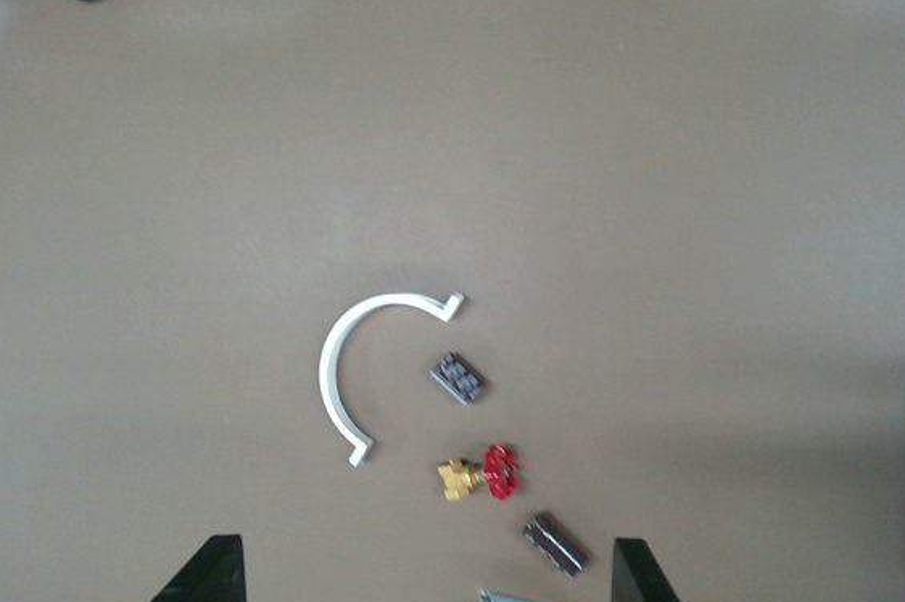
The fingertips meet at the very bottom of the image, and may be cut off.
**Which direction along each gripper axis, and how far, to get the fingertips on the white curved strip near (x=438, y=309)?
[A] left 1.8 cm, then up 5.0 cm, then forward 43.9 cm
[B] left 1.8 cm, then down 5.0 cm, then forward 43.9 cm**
A

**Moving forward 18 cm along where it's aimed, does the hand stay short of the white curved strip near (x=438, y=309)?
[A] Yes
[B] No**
A

